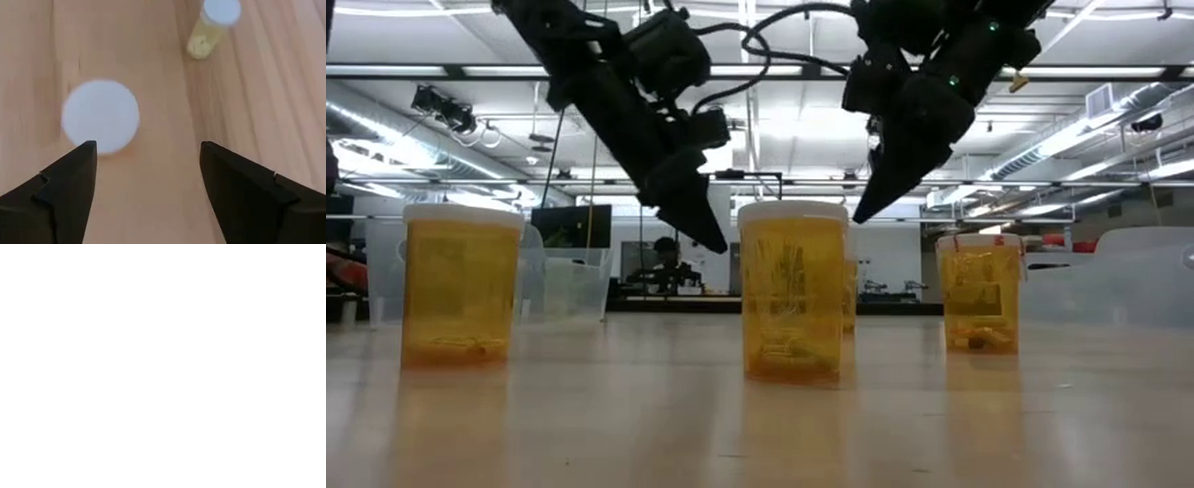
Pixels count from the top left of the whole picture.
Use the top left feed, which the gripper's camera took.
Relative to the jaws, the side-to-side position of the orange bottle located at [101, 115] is 25 millimetres left.
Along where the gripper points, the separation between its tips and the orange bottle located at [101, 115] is 43 millimetres.
